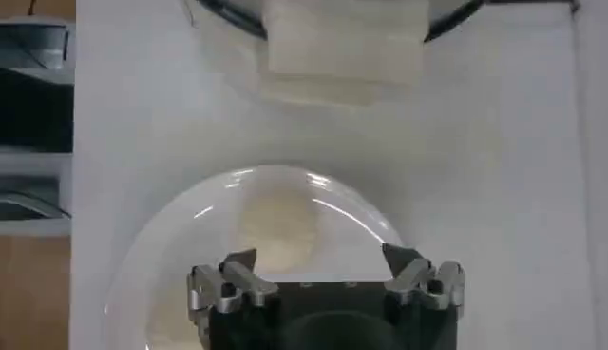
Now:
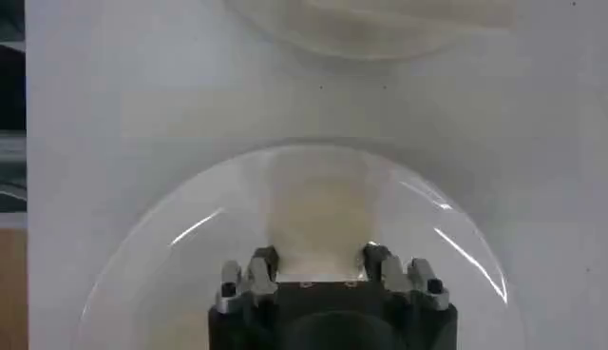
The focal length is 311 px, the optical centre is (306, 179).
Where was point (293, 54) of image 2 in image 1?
[264, 101]
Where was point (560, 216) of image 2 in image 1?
[459, 218]
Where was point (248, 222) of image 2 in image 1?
[229, 219]
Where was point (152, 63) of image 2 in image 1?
[163, 106]
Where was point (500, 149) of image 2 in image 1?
[414, 170]
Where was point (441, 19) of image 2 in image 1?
[371, 77]
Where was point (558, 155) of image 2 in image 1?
[457, 174]
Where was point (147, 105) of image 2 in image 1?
[159, 136]
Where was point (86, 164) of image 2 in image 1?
[114, 177]
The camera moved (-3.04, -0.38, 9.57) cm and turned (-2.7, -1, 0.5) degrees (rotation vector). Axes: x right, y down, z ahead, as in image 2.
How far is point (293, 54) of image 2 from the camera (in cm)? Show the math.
Match in image 1: (264, 101)
Lens distortion: small
Corrected for the turn = (264, 101) rotated by (2.7, 1, -0.5) degrees = (268, 86)
Disparity in y = 86 - 54 = 32 px
Pixels from centre = 86 - 179 = -93 px
Depth = (focal length · move down - pixels from centre · move ahead) / disparity = (311 · (-0.38) - (-93) · 9.57) / 32 = (-118.18 - (-890.01)) / 32 = 771.83 / 32 = 24.1 cm
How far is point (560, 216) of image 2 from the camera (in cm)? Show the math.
Match in image 1: (459, 218)
Lens distortion: small
Corrected for the turn = (459, 218) rotated by (2.7, 1, -0.5) degrees = (465, 202)
Disparity in x = 465 - 560 = -95 px
Pixels from centre = 465 - 306 = 159 px
Depth = (focal length · move right - pixels from centre · move ahead) / disparity = (311 · (-3.04) - 159 · 9.57) / (-95) = (-945.44 - 1521.63) / (-95) = -2467.07 / (-95) = 26.0 cm
